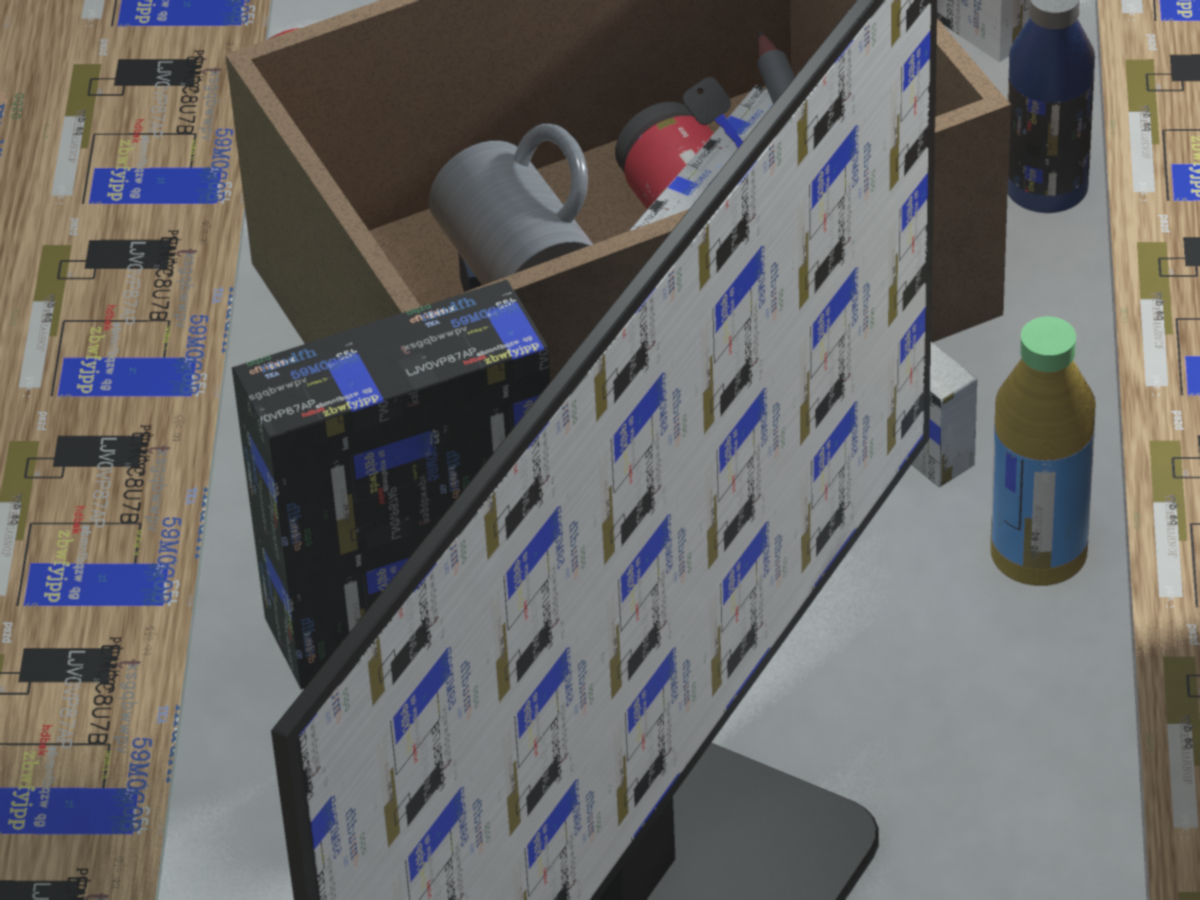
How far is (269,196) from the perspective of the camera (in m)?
2.777

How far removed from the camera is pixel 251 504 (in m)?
2.597

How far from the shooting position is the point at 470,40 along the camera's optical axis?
2822mm

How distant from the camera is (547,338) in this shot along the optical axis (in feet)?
8.681

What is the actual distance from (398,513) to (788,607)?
0.223 meters

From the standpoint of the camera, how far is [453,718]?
2.158 metres

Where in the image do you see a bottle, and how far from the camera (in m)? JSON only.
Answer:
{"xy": [1043, 460], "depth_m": 2.593}

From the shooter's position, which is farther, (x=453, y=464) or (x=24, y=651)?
(x=24, y=651)

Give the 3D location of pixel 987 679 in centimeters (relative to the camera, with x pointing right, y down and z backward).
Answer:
(21.6, 12.8, -262.0)

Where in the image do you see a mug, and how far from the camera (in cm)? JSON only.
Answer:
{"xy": [509, 205], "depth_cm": 275.0}

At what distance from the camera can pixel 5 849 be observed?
343.4cm

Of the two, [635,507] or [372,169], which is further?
[372,169]

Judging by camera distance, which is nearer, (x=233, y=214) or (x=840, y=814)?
(x=840, y=814)

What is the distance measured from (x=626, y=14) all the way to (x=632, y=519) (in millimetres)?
668

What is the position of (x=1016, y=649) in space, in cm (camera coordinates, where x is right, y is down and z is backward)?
(23.4, 11.2, -263.5)

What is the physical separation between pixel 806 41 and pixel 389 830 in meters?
0.926

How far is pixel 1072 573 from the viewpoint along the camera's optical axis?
105.08 inches

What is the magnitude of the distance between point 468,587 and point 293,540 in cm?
44.1

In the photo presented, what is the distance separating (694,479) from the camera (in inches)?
91.59
